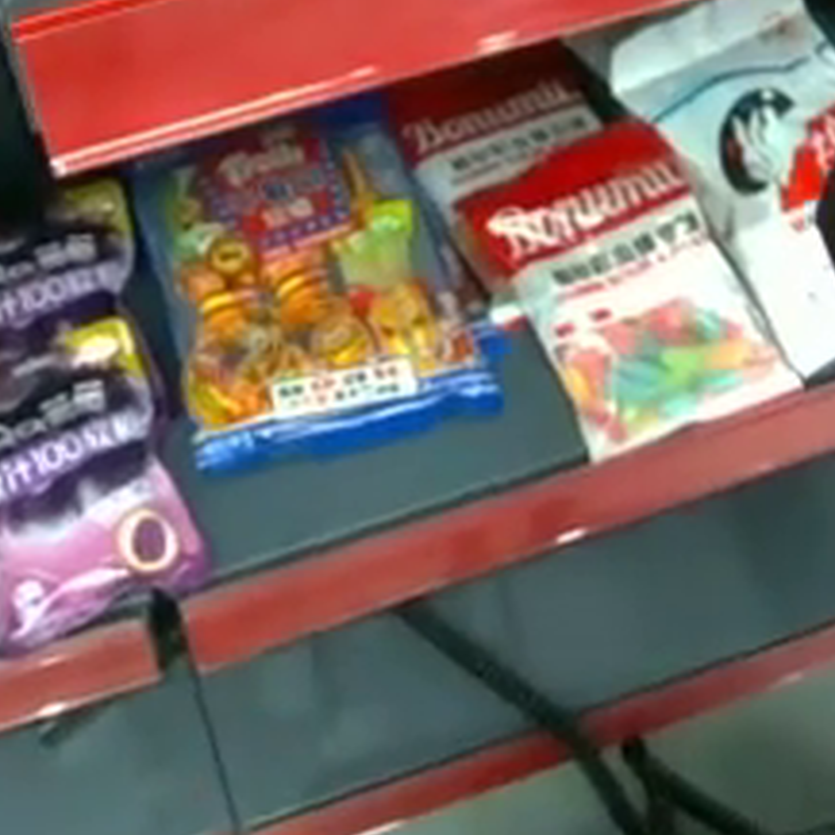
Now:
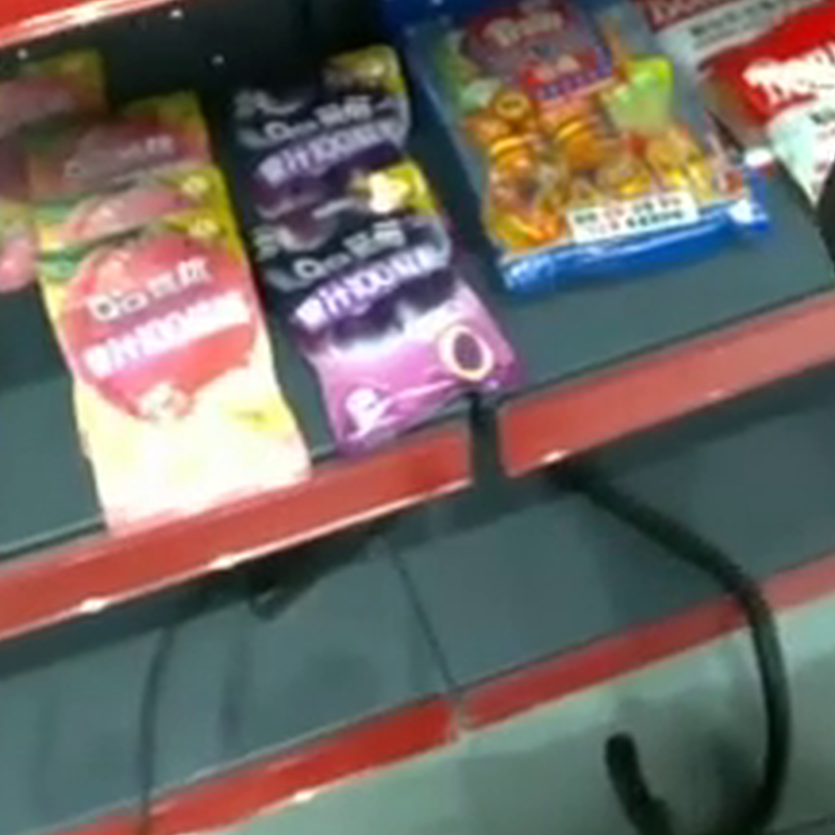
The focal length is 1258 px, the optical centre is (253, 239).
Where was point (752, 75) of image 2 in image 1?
[496, 224]
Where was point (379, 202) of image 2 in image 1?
[83, 359]
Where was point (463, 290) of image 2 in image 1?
[155, 467]
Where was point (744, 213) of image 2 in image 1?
[470, 385]
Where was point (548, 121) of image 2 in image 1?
[268, 274]
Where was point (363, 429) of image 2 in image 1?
[26, 626]
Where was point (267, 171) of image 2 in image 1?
out of view
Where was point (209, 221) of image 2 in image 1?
out of view
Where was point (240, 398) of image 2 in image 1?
out of view
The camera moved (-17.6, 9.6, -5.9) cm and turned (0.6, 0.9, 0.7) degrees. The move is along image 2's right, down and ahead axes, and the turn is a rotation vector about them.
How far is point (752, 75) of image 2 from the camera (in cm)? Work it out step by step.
In image 1: (496, 224)
Lens distortion: small
Corrected for the turn = (496, 224) rotated by (-0.6, -0.9, -0.7) degrees = (475, 234)
Disparity in x = 475 - 752 = -277 px
Pixels from centre = 475 - 253 = 222 px
Depth = (focal length · move right - pixels from centre · move ahead) / disparity = (1258 · (-17.6) - 222 · (-5.9)) / (-277) = (-22140.8 - (-1309.8)) / (-277) = -20831 / (-277) = 75.2 cm
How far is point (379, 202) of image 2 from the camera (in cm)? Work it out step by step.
In image 1: (83, 359)
Lens distortion: small
Corrected for the turn = (83, 359) rotated by (-0.6, -0.9, -0.7) degrees = (64, 375)
Disparity in x = 64 - 379 = -315 px
Pixels from centre = 64 - 253 = -189 px
Depth = (focal length · move right - pixels from centre · move ahead) / disparity = (1258 · (-17.6) - (-189) · (-5.9)) / (-315) = (-22140.8 - 1115.1) / (-315) = -23255.9 / (-315) = 73.8 cm
